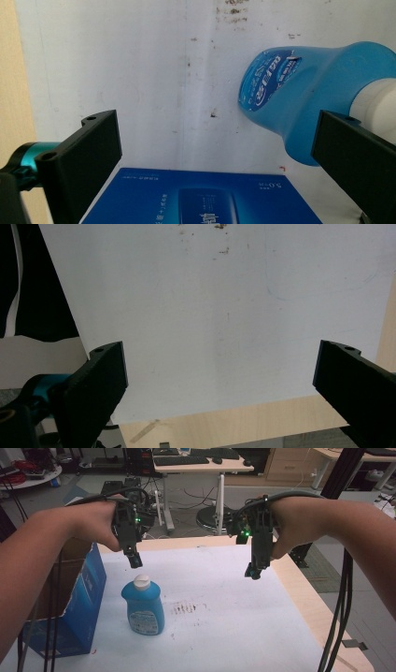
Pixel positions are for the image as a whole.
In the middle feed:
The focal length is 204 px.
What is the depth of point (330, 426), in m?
0.444
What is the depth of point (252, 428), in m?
0.431
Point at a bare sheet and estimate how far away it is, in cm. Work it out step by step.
Pixel: (219, 317)
Opposite edges: (76, 323), (381, 323)
Apparent span = 381 - 76 = 305 px
Real span ≈ 50.5 cm
Distance = focal length · real span / apparent span = 204 · 50.5 / 305 = 33.8 cm
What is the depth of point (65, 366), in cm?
100.7
